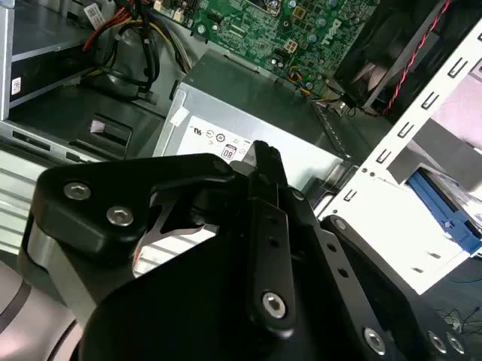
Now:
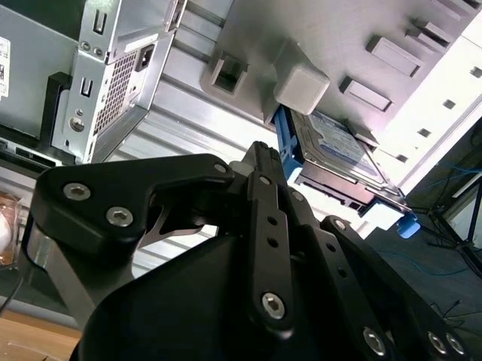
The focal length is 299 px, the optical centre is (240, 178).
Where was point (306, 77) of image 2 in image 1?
out of view
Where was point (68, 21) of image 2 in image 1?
[318, 135]
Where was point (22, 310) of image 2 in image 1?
hidden
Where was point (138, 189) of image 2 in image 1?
on the gripper
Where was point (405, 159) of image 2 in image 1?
out of view
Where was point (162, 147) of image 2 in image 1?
hidden
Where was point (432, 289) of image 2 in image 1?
[454, 295]
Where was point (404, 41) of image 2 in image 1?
out of view
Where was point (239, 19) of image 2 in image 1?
hidden
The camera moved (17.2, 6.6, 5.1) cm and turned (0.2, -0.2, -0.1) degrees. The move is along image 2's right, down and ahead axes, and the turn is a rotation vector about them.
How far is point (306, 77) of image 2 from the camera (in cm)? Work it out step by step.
Same point in image 1: out of view, so can't triangulate
Depth by eye ≈ 19.0 cm
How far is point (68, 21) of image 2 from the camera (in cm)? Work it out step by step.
Same point in image 1: (318, 135)
Lens distortion: small
With the camera's turn undone = (318, 135) rotated by (-0.2, 0.2, 0.1) degrees = (319, 136)
Shift in x = 319 − 68 = 251 px
Pixels from centre = 319 − 240 = 79 px
Depth = (focal length × move right − pixels from centre × move ahead) ÷ shift = (299 × 17.2 − 79 × 5.1) ÷ 251 = (5142.8 − 402.9) ÷ 251 = 4739.9 ÷ 251 = 18.9 cm
